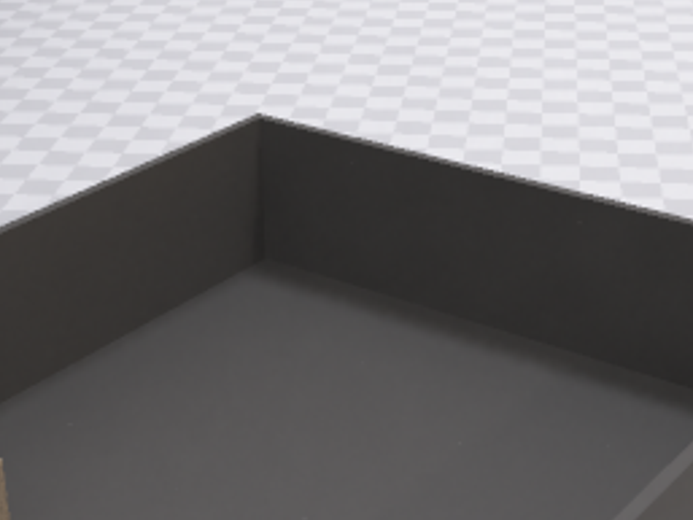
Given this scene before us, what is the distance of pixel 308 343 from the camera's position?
688mm

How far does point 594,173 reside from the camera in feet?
2.850

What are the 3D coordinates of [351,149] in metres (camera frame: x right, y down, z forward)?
(0.003, -0.050, 0.711)

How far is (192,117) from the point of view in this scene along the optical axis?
96.3cm

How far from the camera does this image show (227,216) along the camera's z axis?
29.03 inches

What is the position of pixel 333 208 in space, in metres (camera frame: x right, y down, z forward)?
(-0.006, -0.024, 0.731)

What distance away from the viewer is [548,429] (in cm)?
61.9

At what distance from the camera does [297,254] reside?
0.755 meters

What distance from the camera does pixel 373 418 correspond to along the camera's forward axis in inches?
24.76

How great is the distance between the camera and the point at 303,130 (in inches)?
28.54

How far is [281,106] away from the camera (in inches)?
38.52
